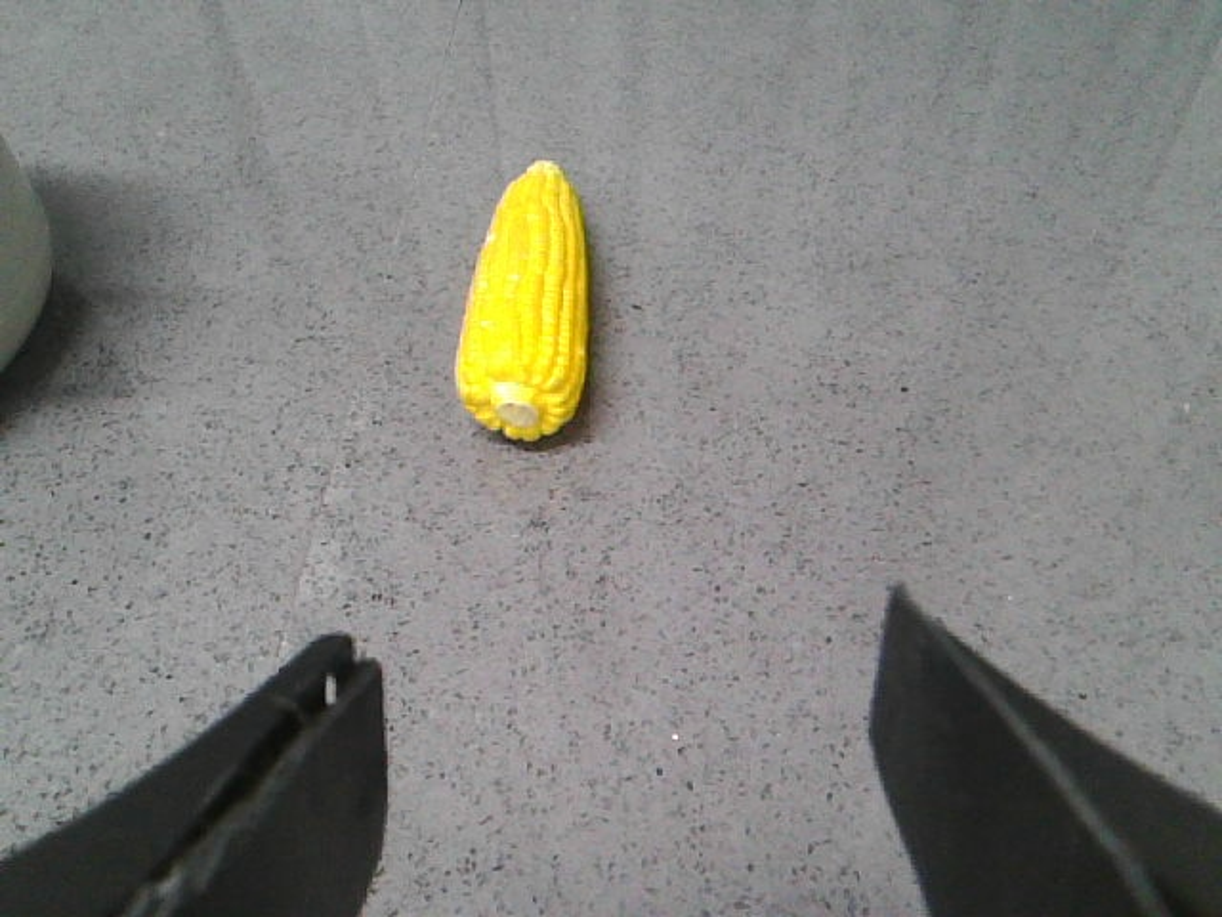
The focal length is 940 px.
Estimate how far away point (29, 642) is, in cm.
32.5
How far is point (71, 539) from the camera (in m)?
0.35
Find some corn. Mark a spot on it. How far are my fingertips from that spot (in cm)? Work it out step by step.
Where the fingertips would meet: at (629, 694), depth ≈ 11.7 cm
Corn: at (520, 367), depth ≈ 35.6 cm
Ahead = object depth − fingertip depth = 35.6 − 11.7 = 23.9 cm
Right of the fingertips ≈ -3.5 cm
Down from the fingertips ≈ -5.8 cm
Distance = √(ahead² + right² + down²) = √(23.9² + (-3.5)² + (-5.8)²) = 24.8 cm
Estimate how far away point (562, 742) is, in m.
0.30
